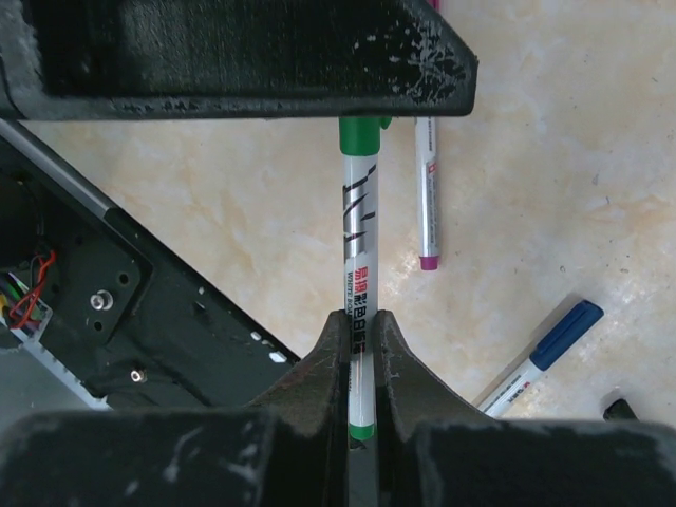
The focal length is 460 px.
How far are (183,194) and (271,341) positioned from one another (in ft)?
0.343

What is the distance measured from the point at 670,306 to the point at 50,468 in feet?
0.822

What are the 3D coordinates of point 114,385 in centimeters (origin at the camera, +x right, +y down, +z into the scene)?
(-14.9, 8.8, 31.8)

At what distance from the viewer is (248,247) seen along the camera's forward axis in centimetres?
27.7

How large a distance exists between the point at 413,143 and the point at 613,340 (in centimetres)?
14.3

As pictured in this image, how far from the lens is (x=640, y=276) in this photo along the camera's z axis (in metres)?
0.208

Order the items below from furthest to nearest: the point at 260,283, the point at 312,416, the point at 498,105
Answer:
the point at 260,283 > the point at 498,105 > the point at 312,416

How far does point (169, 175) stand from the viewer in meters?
0.288

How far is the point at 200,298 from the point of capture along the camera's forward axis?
292mm

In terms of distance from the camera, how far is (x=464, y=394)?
246mm

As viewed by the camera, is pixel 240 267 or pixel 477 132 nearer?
pixel 477 132

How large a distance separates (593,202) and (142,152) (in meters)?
0.260

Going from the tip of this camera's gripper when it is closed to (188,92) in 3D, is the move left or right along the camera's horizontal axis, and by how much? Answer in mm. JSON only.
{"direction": "left", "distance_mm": 38}

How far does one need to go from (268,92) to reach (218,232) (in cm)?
20.1

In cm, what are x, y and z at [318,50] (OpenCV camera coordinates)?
(-0.4, -4.0, 9.0)

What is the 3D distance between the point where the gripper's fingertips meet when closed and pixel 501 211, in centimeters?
11.5

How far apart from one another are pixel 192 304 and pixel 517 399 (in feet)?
0.659

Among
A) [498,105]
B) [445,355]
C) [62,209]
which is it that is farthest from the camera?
[62,209]

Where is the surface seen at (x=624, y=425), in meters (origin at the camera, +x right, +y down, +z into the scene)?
(0.021, 0.013, 0.031)

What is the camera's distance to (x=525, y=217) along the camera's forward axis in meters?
0.223

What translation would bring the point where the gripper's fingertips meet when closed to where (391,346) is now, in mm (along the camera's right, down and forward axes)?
(3, 0, -46)

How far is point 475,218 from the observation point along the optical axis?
23.1 cm

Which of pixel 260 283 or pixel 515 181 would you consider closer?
pixel 515 181

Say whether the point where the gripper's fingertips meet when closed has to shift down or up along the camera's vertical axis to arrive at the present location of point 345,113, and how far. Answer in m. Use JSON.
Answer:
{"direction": "up", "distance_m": 0.051}

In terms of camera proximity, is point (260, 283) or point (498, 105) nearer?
point (498, 105)

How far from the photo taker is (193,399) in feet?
0.983

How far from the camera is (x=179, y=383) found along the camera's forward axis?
0.302 m
